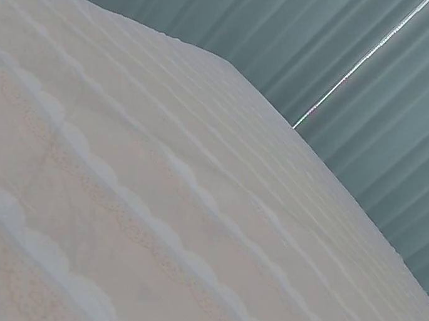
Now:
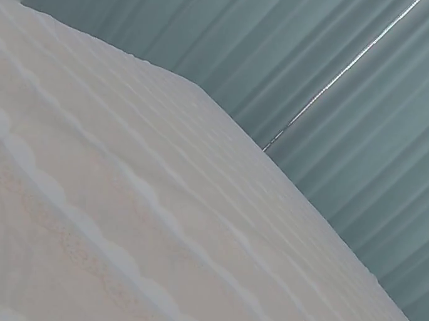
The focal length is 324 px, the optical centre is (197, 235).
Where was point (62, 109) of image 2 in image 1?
[107, 95]
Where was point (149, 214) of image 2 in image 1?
[190, 193]
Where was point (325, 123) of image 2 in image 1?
[356, 100]
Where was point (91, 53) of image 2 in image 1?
[126, 35]
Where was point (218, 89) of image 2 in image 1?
[249, 65]
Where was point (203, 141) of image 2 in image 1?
[235, 120]
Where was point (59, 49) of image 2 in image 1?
[97, 33]
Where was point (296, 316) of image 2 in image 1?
[321, 289]
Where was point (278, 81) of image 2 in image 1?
[309, 56]
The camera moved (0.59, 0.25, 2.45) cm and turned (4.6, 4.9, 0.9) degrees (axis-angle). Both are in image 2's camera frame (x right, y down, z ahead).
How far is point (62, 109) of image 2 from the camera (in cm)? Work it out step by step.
In image 1: (107, 95)
Lens distortion: too large to triangulate
Depth: about 23.9 cm
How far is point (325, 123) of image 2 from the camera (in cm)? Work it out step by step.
In image 1: (356, 100)
Lens distortion: too large to triangulate
Depth: about 125.7 cm
